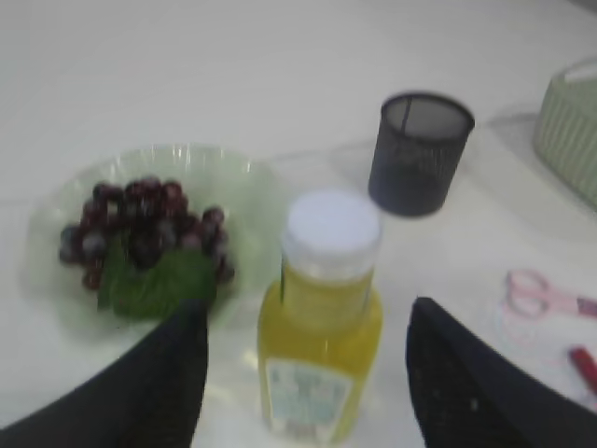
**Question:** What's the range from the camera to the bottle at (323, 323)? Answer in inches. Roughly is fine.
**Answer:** 8in

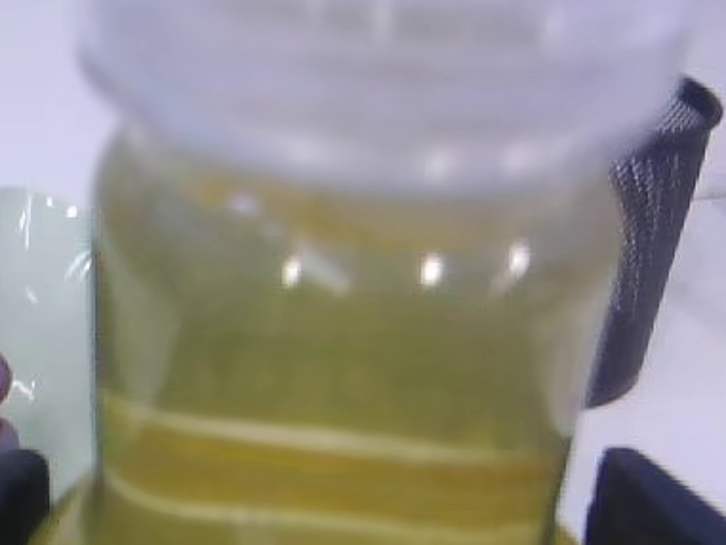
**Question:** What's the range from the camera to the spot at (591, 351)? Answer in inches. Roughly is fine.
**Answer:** 13in

